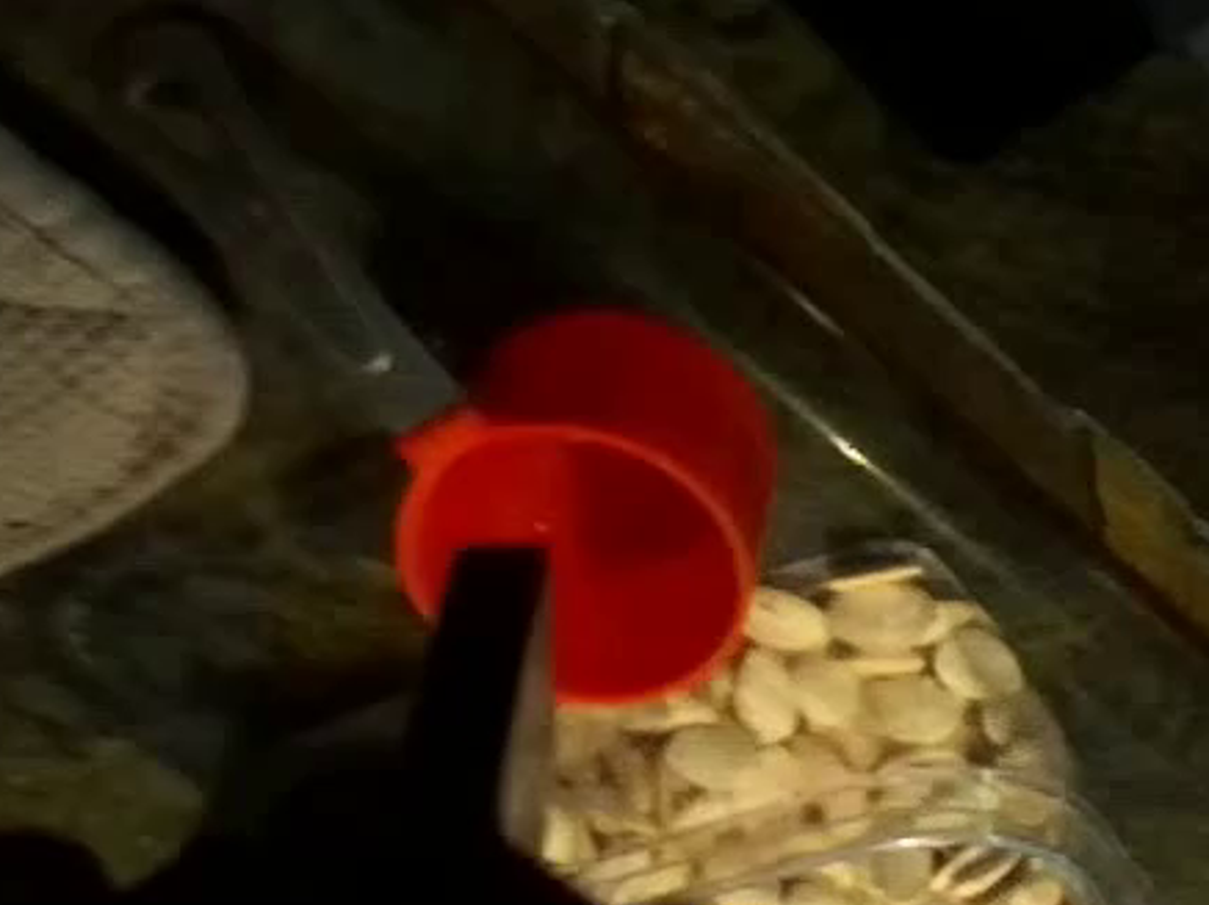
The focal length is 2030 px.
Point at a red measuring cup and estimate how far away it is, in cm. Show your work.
Position in the image: (596, 458)
Edges: (413, 472), (761, 535)
Size in pixels = √((761 - 413)² + (535 - 472)²) = 354 px
Physical size ≈ 5.0 cm
Depth = focal length · physical size / size in pixels = 2030 · 5.0 / 354 = 28.7 cm
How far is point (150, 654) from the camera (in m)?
0.376
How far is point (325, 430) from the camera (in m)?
0.331
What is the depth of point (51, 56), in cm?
27.2
